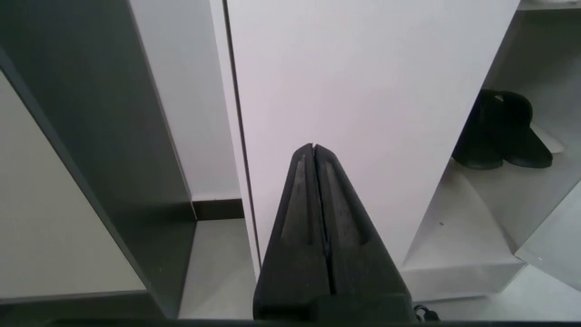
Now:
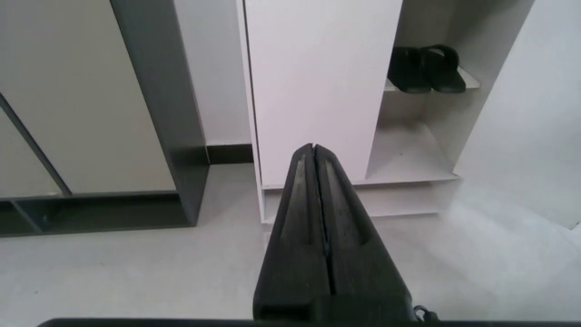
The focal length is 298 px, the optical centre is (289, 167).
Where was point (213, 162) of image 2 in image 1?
[201, 218]
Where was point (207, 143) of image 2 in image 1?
[193, 197]
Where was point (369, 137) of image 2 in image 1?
[412, 225]
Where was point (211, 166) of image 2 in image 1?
[199, 223]
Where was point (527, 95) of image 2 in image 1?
out of view
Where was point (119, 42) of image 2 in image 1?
[29, 121]
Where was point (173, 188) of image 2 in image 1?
[143, 287]
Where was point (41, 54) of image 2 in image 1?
out of view
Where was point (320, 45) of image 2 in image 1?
[353, 117]
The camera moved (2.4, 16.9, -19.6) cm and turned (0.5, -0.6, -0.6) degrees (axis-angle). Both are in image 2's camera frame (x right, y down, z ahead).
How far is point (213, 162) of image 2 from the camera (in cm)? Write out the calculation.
Same point in image 1: (201, 218)
Lens distortion: small
Without the rotation = (201, 218) rotated by (-0.5, 0.6, 0.6) degrees = (204, 220)
Shift in y = 220 - 162 = 58 px
Pixels from centre = 220 - 167 = 53 px
Depth = (focal length * move down - pixels from centre * move ahead) / shift = (298 * 16.9 - 53 * (-19.6)) / 58 = (5036.2 - (-1038.8)) / 58 = 6075 / 58 = 104.7 cm
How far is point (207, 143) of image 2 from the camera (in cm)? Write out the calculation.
Same point in image 1: (193, 197)
Lens distortion: small
Without the rotation = (193, 197) rotated by (-0.5, 0.6, 0.6) degrees = (196, 199)
Shift in y = 199 - 143 = 56 px
Pixels from centre = 199 - 167 = 32 px
Depth = (focal length * move down - pixels from centre * move ahead) / shift = (298 * 16.9 - 32 * (-19.6)) / 56 = (5036.2 - (-627.2)) / 56 = 5663.4 / 56 = 101.1 cm
